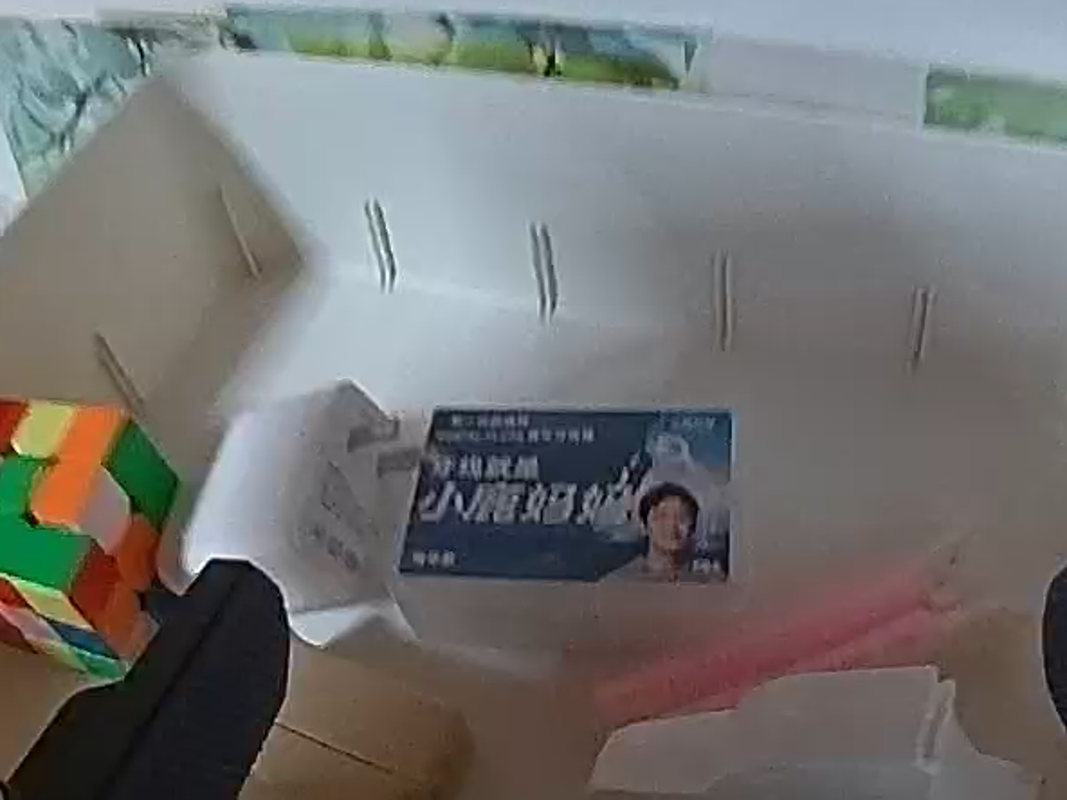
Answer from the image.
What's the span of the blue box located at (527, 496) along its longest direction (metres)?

Around 0.080 metres

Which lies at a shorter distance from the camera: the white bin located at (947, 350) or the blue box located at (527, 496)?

The blue box

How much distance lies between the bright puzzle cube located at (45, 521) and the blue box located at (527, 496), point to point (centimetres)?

Around 12.4 centimetres

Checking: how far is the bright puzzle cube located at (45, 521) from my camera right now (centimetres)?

Around 24.1 centimetres

